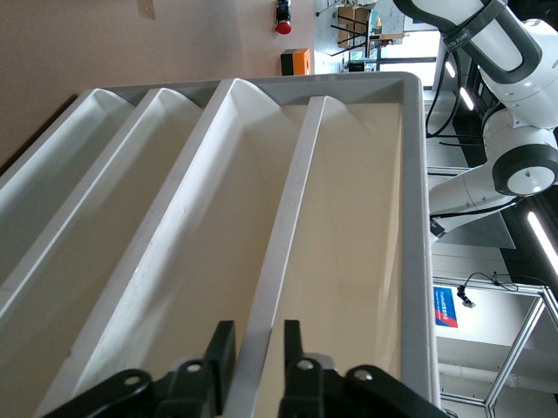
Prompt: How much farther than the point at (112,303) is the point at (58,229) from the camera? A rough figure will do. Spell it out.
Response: Five centimetres

